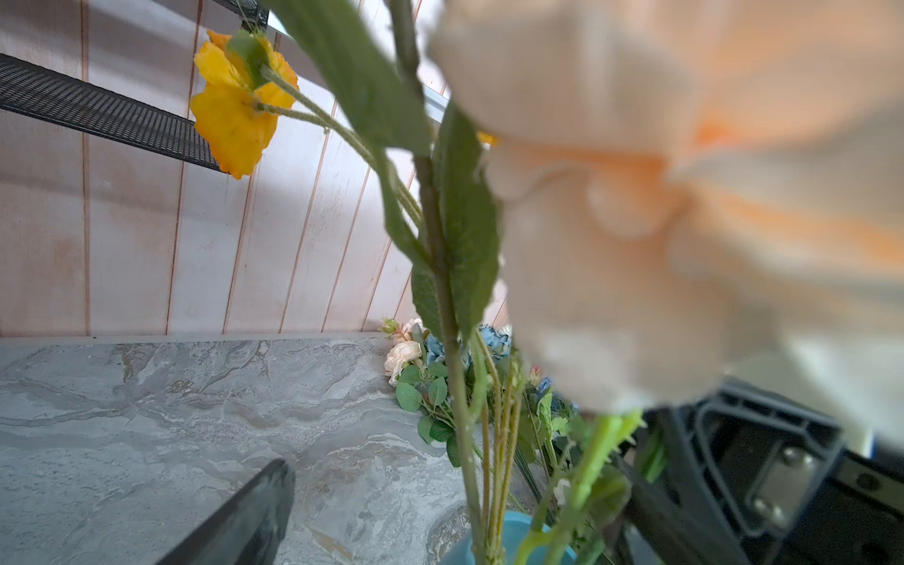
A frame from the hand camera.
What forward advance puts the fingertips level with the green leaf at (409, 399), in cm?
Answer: 30.4 centimeters.
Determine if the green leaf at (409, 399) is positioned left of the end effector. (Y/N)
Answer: Y.
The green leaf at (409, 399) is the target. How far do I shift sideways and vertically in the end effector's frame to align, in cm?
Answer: 4.6 centimeters left, 26.7 centimeters down.
